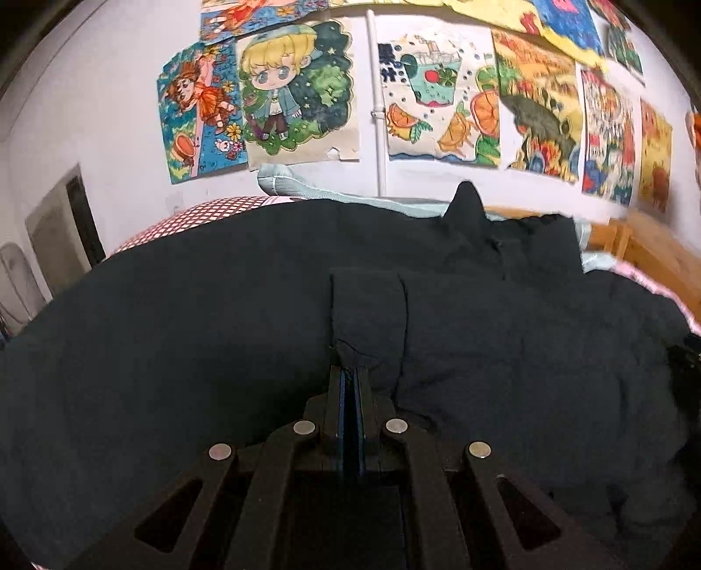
Find the distance between the white pipe at pixel (378, 110) and the camera. In centimeters, please. No need to be exact. Digits only.
45
How far back from the lens is the surface at (424, 165), in centimeters? No need to be exact. Digits only.
52
Estimate the distance from the camera to the surface at (268, 134). In centimeters, please. No need to be exact. Digits only.
49
Which of the surface at (157, 343) and the red-and-white checked cover at pixel (197, 215) is at the greater distance from the camera?
red-and-white checked cover at pixel (197, 215)
Measure how much further back the surface at (196, 187) is relative to the surface at (543, 122). In centimeters, please. No need to be exact. Digits only.
18
What distance separates the surface at (472, 101) from the camera, in centimeters? No need to be exact. Digits only.
41
What's the depth to the surface at (268, 113), in centimeters? No need to be exact. Digits only.
46
Estimate how far the surface at (196, 187) lies from the white pipe at pixel (378, 110) in the physical scene. In centimeters, please. No need to be exact. Digits only.
48
